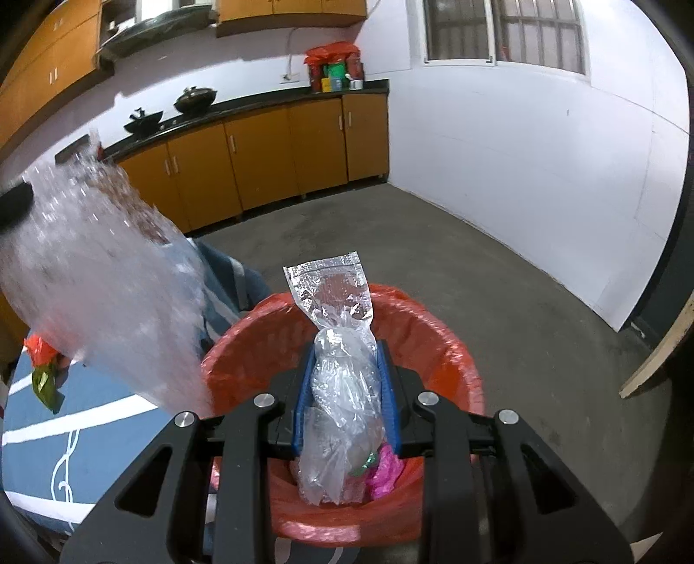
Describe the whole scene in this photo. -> A gripper is over a round bin lined with red plastic, with a crumpled clear plastic bag between its jaws. To the left is a blue and white striped surface with more clear plastic above it. Behind are a plain grey floor, white walls, a barred window and a kitchen counter with wooden cabinets.
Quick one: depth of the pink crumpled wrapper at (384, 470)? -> 0.28 meters
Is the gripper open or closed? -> Partly open, around a plastic bag
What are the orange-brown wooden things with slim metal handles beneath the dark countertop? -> They are kitchen cabinets.
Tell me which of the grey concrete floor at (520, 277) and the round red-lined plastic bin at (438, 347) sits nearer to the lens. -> the round red-lined plastic bin
